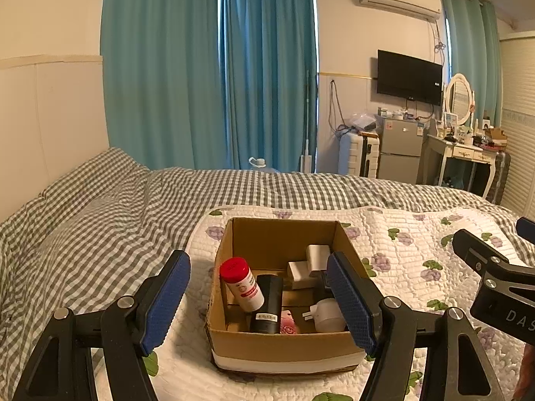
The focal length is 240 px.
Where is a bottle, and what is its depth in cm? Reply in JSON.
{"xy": [241, 284], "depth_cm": 27.1}
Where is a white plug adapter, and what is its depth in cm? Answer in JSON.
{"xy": [327, 315], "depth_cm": 27.4}
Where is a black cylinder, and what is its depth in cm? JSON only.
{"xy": [269, 304], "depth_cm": 29.9}
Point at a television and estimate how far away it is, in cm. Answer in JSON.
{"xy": [409, 77], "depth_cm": 171.0}
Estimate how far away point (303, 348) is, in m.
0.19
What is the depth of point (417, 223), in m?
0.49
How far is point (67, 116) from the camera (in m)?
0.59
